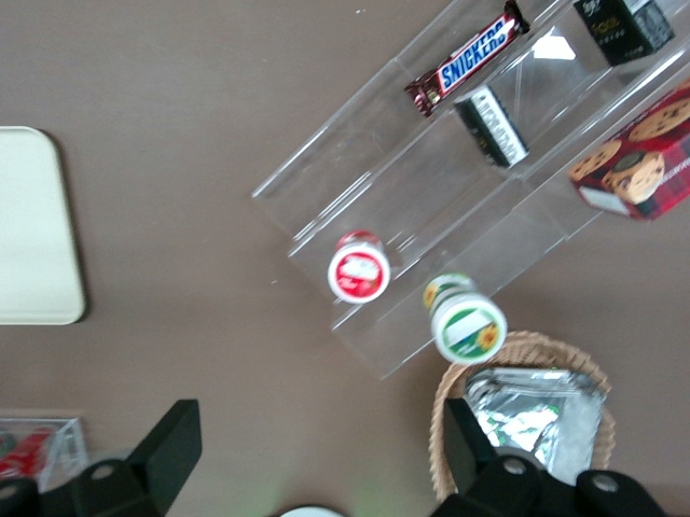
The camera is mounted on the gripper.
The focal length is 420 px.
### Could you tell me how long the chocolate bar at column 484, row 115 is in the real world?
Around 7.3 cm

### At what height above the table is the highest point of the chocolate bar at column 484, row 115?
Around 14.6 cm

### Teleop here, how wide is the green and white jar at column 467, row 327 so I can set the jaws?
Around 5.3 cm

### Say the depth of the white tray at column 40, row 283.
Around 57.2 cm

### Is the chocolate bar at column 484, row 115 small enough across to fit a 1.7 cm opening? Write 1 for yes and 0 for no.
0

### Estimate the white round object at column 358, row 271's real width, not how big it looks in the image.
Around 5.6 cm

